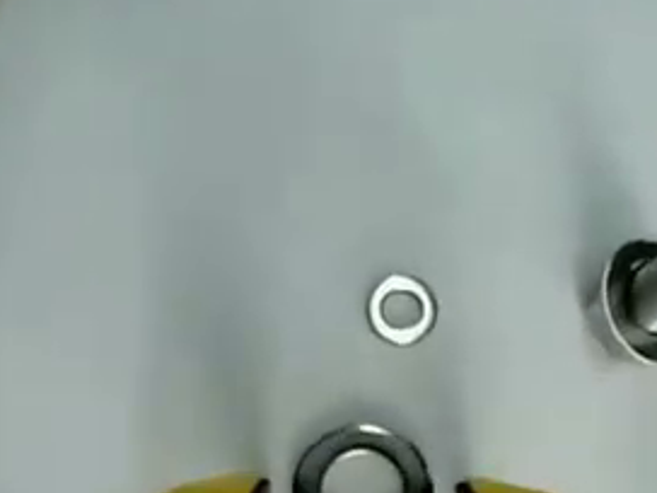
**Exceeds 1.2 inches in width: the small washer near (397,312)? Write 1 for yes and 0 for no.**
0

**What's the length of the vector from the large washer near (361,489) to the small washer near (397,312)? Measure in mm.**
Straight line: 48 millimetres.

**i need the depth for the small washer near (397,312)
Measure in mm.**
About 136 millimetres from the camera.

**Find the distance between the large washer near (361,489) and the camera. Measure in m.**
Roughly 0.121 metres from the viewpoint.

